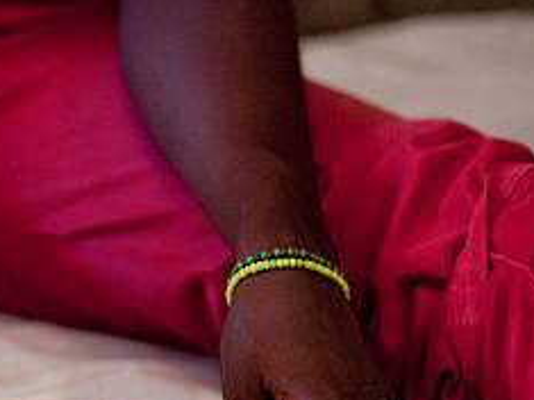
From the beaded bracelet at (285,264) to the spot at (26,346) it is 0.37 m.
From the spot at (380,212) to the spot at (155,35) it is 0.21 m.
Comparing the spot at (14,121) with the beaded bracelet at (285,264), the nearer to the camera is the beaded bracelet at (285,264).
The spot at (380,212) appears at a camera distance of 1.79 m.
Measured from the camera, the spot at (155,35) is 1.84 m away.
